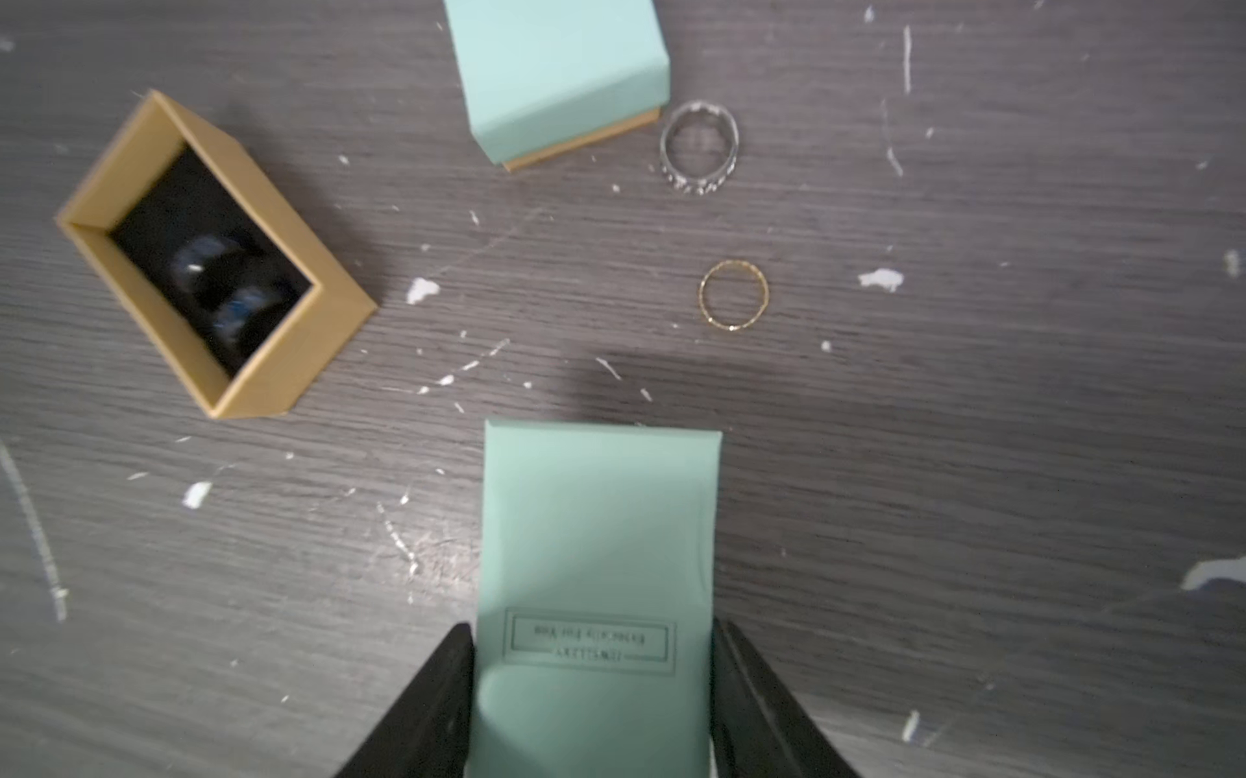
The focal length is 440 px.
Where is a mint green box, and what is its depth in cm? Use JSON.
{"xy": [564, 66], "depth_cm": 10.4}
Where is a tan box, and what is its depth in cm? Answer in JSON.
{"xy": [162, 128], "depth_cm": 13.4}
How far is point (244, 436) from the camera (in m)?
0.151
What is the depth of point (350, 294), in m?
0.133
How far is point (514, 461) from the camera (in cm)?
8.3
